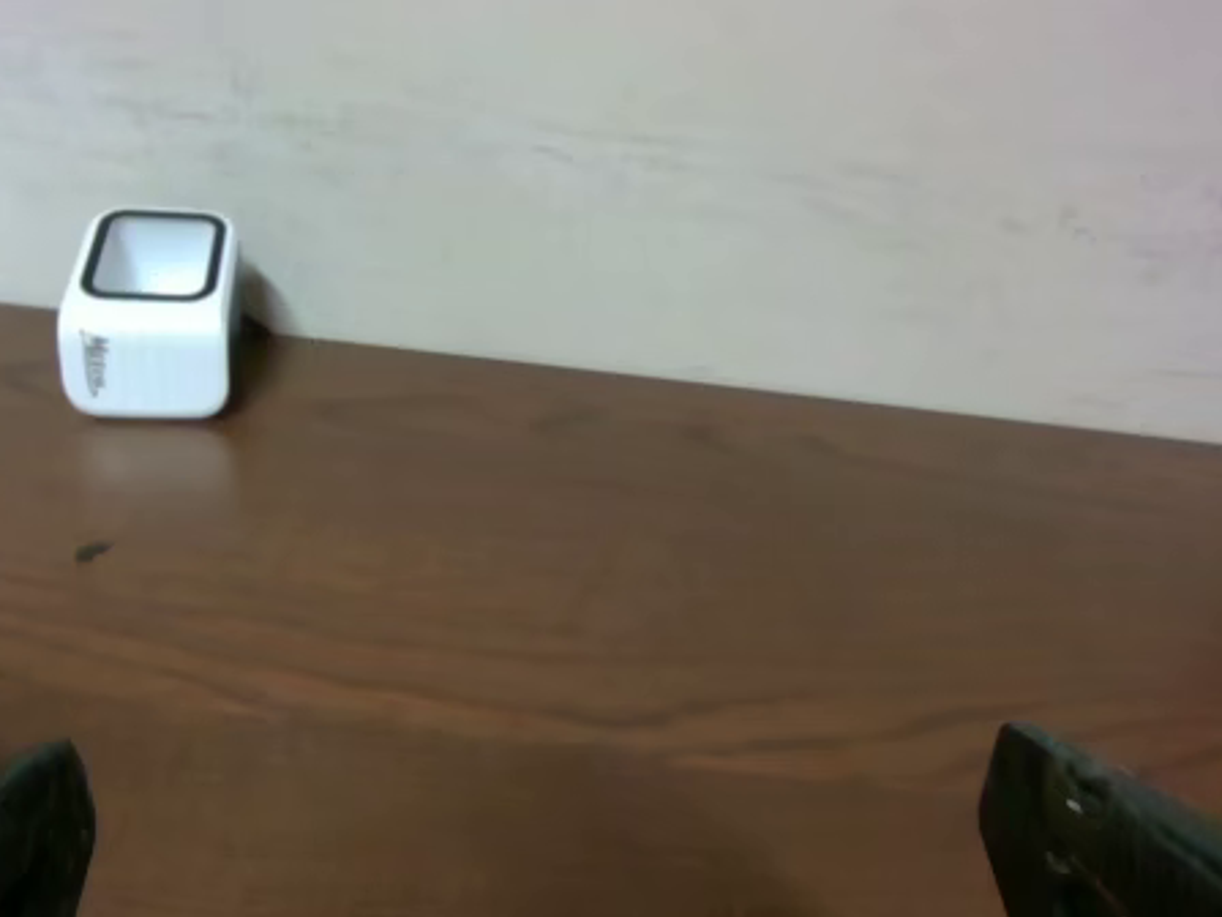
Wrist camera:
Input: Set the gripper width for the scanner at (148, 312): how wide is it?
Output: 8.8 cm
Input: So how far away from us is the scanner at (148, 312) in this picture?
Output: 45.8 cm
